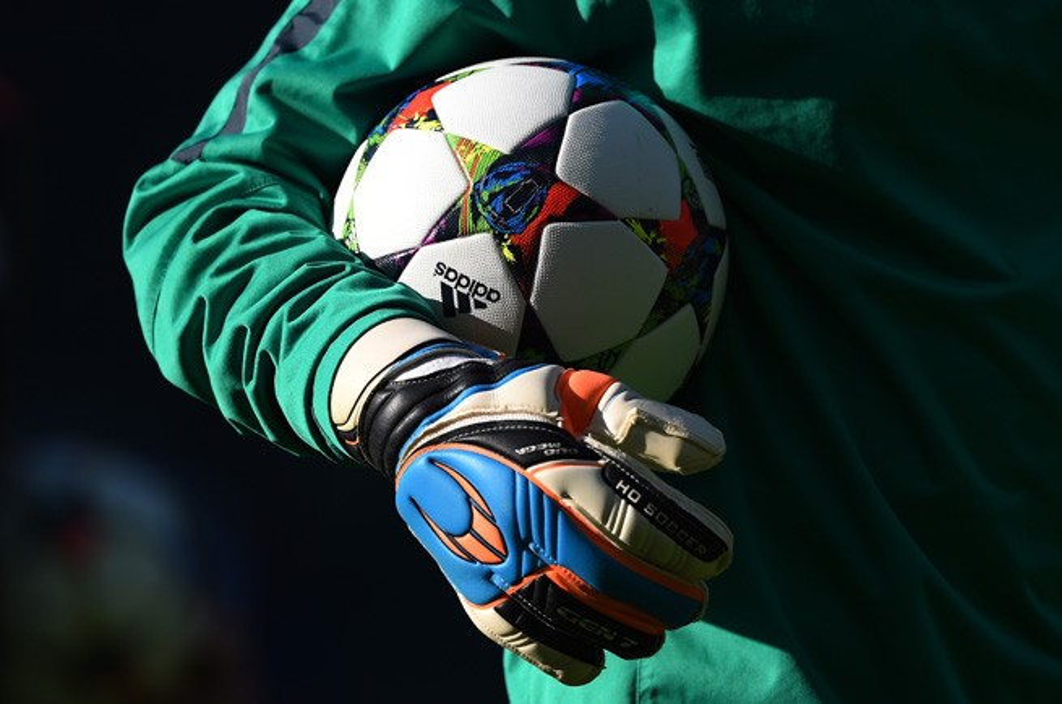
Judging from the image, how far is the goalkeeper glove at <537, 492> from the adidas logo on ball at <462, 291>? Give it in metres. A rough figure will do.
The estimated distance from the adidas logo on ball at <462, 291> to the goalkeeper glove at <537, 492> is 0.2 m.
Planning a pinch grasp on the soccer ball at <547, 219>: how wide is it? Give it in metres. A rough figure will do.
Width-wise, the soccer ball at <547, 219> comes in at 0.2 m.
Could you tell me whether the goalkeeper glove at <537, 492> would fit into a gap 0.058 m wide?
no
